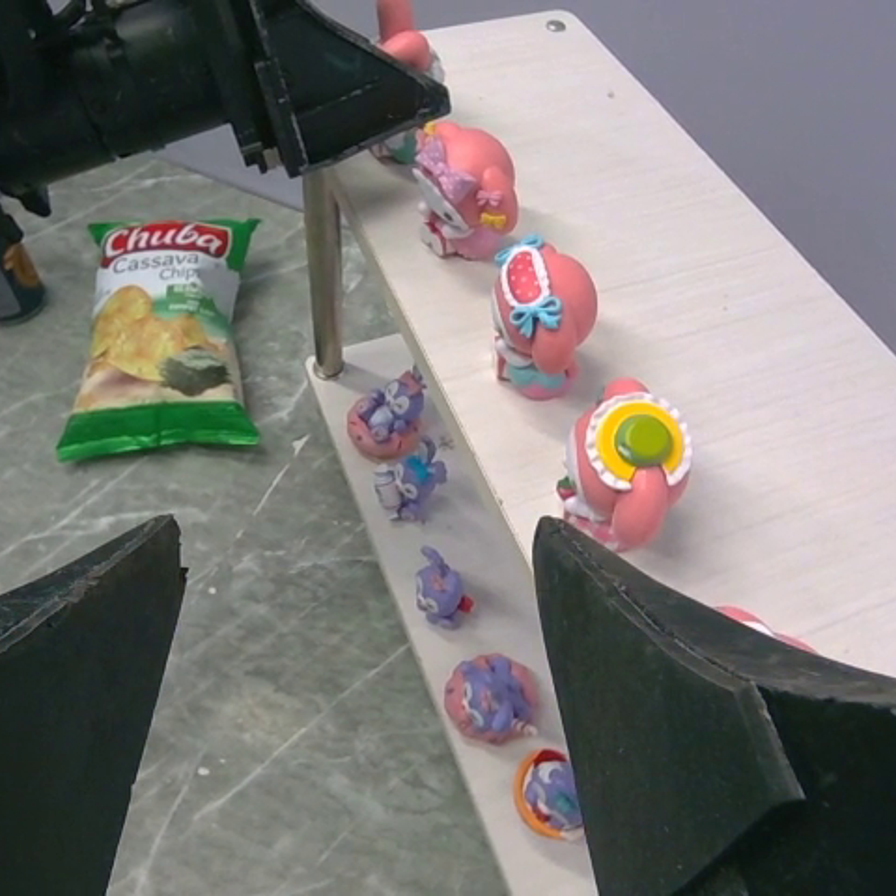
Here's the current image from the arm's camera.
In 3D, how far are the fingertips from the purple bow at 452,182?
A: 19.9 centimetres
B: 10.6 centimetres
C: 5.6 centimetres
A

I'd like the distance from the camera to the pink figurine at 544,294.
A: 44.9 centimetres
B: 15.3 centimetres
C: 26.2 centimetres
C

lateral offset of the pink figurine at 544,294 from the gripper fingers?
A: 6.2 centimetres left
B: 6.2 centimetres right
B

